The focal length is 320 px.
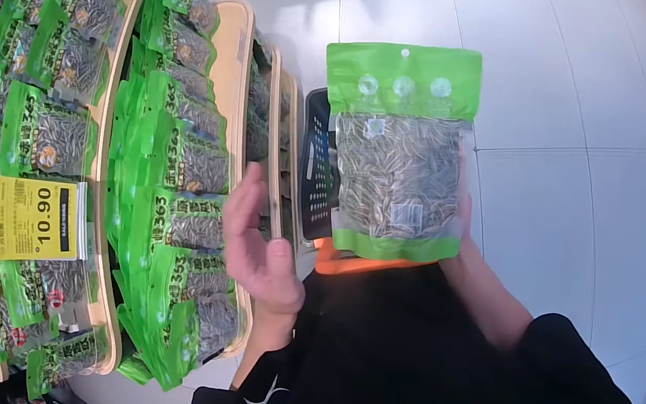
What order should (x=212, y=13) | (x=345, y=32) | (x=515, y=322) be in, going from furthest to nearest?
1. (x=345, y=32)
2. (x=212, y=13)
3. (x=515, y=322)

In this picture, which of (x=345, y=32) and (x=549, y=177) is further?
(x=345, y=32)

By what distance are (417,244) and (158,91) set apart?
24.20 inches

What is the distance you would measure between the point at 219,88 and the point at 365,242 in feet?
2.257

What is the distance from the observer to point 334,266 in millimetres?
554

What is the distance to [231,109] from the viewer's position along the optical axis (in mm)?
811

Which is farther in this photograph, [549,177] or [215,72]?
[549,177]

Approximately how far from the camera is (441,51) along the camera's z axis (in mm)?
324

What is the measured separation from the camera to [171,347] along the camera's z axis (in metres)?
0.569

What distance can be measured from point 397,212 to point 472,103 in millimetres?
152

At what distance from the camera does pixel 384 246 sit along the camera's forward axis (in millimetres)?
347

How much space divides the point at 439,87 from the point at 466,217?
0.513 ft

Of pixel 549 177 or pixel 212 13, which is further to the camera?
pixel 549 177

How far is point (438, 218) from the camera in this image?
1.124 ft

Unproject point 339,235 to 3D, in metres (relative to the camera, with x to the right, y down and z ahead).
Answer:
(0.020, 0.040, 0.388)

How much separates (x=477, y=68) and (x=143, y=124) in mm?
643

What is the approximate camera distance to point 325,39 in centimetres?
153.2

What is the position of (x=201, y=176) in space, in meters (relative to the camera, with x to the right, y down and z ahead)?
(-0.277, -0.056, 0.695)

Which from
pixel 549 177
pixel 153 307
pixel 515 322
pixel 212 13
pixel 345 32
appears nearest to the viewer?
pixel 515 322

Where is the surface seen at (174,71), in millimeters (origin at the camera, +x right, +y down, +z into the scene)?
(-392, -318, 712)

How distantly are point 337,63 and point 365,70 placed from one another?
0.033m

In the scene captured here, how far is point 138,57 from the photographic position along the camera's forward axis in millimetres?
652

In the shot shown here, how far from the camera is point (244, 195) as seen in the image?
0.838 feet
